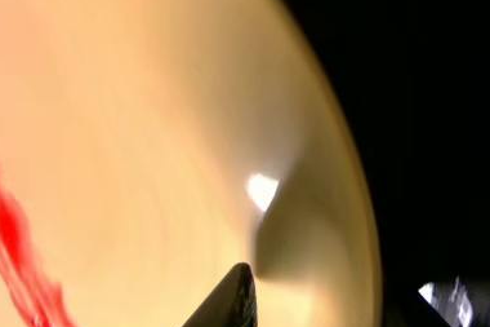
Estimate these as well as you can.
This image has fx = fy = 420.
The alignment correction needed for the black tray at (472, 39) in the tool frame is 32 millimetres right and 56 millimetres up.
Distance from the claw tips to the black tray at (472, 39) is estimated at 65 millimetres.
